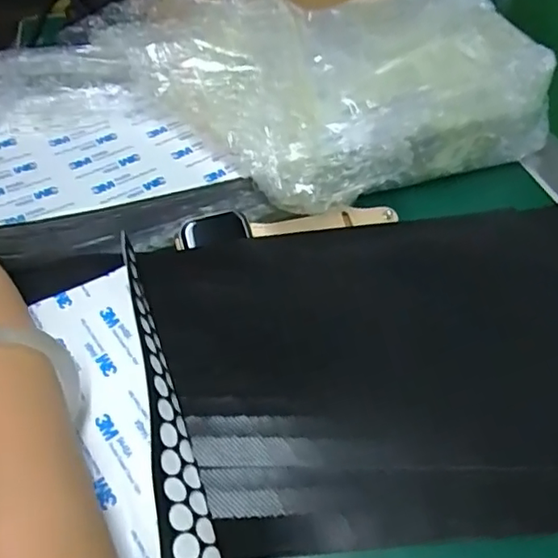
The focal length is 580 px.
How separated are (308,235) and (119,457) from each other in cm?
16.0

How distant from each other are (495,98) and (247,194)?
156mm

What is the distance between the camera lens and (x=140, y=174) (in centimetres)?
32.6

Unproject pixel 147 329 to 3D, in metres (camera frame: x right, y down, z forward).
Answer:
(-0.059, 0.023, 0.258)

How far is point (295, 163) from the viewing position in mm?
314

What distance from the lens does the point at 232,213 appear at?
1.079 feet

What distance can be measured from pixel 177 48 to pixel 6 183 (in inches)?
5.10

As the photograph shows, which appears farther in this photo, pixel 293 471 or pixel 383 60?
pixel 383 60

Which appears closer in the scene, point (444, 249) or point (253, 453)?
point (253, 453)

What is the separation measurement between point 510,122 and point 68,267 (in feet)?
0.907

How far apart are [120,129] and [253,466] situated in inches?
8.80

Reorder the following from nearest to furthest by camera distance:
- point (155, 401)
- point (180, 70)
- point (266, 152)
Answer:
point (155, 401) < point (266, 152) < point (180, 70)

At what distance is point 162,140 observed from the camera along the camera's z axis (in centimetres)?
34.7

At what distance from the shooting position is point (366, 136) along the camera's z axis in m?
0.333

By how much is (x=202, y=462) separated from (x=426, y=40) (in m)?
0.304

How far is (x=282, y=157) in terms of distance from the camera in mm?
315

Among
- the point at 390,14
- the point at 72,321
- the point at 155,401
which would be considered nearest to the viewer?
the point at 155,401

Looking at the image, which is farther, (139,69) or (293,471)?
(139,69)

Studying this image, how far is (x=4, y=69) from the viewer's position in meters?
0.356

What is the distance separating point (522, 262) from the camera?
355 mm

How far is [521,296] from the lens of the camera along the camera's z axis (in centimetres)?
36.0

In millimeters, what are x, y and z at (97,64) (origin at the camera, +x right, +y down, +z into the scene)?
(-114, -135, 361)

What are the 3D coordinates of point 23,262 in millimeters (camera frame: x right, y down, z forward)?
(-140, -9, 312)
